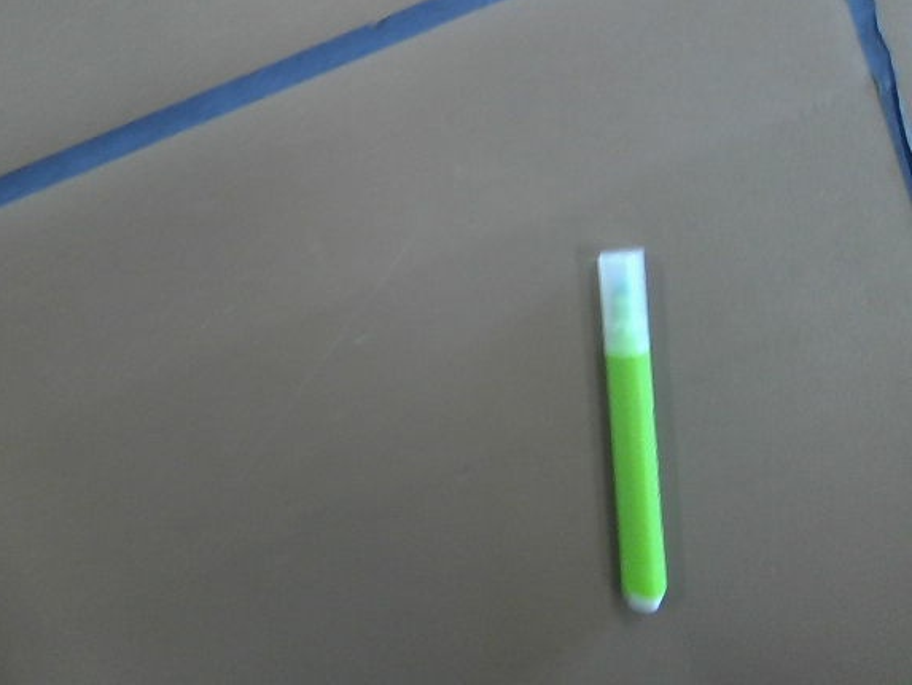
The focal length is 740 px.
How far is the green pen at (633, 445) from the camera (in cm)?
27.1
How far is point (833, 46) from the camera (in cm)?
25.0
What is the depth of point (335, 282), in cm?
25.9
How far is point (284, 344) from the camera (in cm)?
26.2
